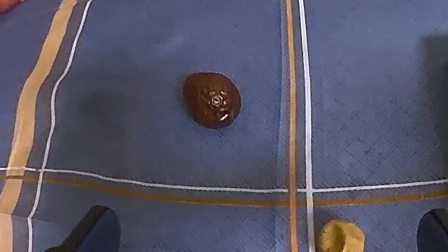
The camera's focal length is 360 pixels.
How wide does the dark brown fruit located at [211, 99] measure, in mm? Looks like 35 millimetres.
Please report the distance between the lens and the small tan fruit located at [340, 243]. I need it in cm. About 16.3 centimetres from the camera.
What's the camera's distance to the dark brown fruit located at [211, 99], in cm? I'd estimate 21.0 centimetres.
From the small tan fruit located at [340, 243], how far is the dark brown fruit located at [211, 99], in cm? Looks like 10.9 centimetres.
